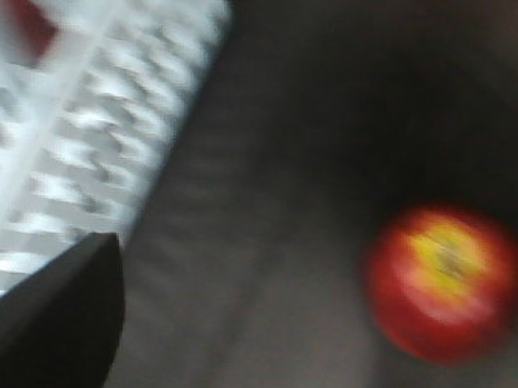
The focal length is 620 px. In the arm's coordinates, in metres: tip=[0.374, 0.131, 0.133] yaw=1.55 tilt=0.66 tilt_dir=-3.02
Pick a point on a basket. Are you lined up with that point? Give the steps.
Basket: at (46, 152)
Where the gripper would land if lowered vertically: (365, 298)
Gap right in the image: about -0.114 m
Gap up in the image: about 0.049 m
Image right, in the arm's axes = (cos(yaw), sin(yaw)) = (cos(1.55), sin(1.55)) = (0.021, 1.000)
Image up, in the arm's axes = (-sin(yaw), cos(yaw)) = (-1.000, 0.021)
Move = gap right * image right + gap up * image up = -0.114 * (0.021, 1.000) + 0.049 * (-1.000, 0.021) = (-0.051, -0.113) m
New position = tip + move = (0.374, 0.131) + (-0.051, -0.113) = (0.323, 0.018) m
Distance to move = sqrt((-0.051)^2 + (-0.113)^2) = 0.124 m
Lined up (within 0.02 m)? 0.124 >= 0.02, so no
